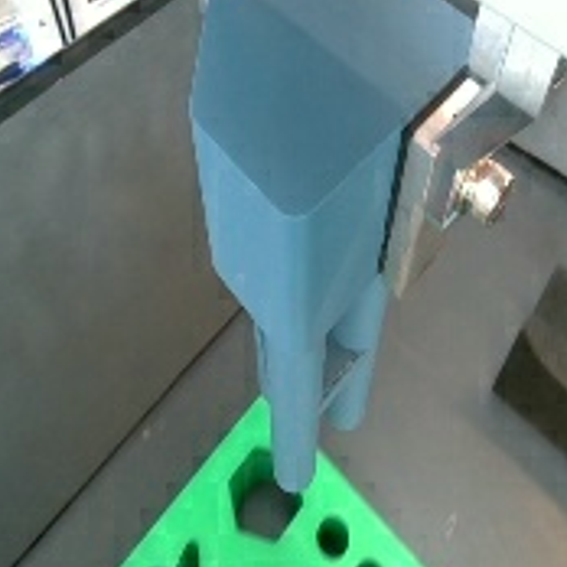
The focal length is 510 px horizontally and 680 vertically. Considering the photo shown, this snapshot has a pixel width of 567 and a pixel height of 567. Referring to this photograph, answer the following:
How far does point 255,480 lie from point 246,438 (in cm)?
4.0

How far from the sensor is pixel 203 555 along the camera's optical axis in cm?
34.2

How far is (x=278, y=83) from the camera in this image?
0.13 metres

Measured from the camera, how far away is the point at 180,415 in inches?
17.51

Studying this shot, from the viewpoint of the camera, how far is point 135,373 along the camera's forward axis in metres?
0.43

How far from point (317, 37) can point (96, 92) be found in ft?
1.06

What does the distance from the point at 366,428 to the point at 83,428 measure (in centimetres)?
23.3

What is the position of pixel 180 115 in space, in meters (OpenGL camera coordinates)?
(-0.090, 0.111, -0.449)

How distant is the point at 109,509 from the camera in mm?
408

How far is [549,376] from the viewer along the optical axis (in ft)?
1.28

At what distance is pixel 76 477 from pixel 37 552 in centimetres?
4.9

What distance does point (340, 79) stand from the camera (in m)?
0.13

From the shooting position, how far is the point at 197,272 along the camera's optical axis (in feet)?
1.51

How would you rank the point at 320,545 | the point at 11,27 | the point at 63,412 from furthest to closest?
the point at 11,27, the point at 63,412, the point at 320,545

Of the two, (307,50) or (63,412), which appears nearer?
(307,50)

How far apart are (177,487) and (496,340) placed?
0.988 feet

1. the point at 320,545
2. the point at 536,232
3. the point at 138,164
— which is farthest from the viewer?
the point at 536,232

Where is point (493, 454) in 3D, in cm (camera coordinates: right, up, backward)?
(17.4, -10.6, -42.1)

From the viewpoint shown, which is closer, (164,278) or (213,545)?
(213,545)

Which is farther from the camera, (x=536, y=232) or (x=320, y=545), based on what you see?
(x=536, y=232)

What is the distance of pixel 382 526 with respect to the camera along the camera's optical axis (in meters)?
0.35

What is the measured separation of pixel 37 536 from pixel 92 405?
0.08 m

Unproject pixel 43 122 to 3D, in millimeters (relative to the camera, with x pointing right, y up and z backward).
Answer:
(-184, 93, -390)
